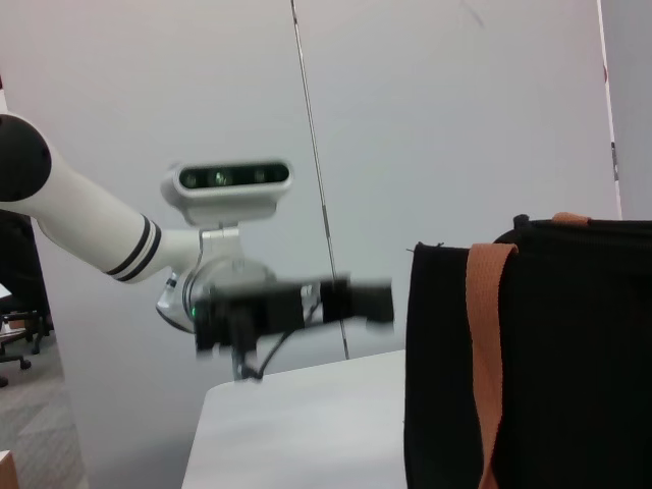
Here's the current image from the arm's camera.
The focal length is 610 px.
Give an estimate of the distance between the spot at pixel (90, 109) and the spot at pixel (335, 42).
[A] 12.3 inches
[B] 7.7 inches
A

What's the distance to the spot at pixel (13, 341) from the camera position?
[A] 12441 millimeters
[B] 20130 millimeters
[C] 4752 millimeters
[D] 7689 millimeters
C

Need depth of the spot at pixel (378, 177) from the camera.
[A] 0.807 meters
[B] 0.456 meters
A

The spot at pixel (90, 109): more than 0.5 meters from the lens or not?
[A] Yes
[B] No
A

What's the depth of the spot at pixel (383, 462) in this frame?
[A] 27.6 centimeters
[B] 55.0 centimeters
B

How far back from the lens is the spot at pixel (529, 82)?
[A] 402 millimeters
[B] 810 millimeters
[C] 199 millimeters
B

